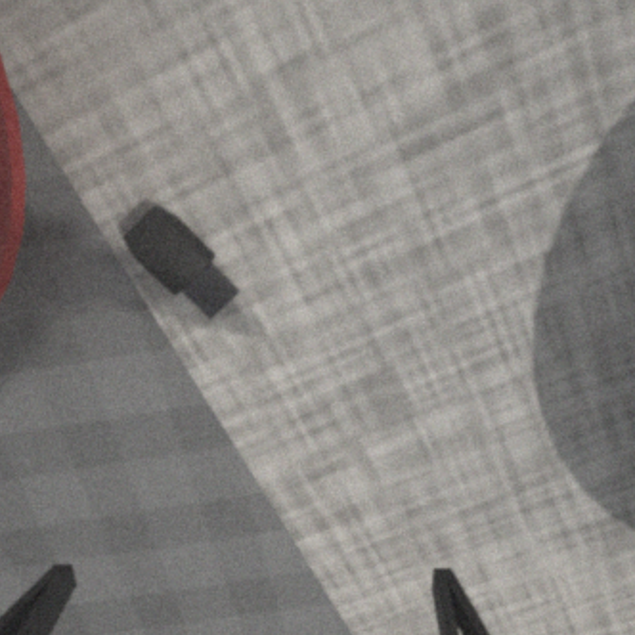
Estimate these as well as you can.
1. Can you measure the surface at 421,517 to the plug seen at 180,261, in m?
0.125 m
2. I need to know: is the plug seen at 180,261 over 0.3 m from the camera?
nope
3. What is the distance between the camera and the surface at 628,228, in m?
0.167 m
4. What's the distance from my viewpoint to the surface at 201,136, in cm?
16.3 cm
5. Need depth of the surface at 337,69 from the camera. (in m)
0.156 m
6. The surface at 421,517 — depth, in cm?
20.3 cm
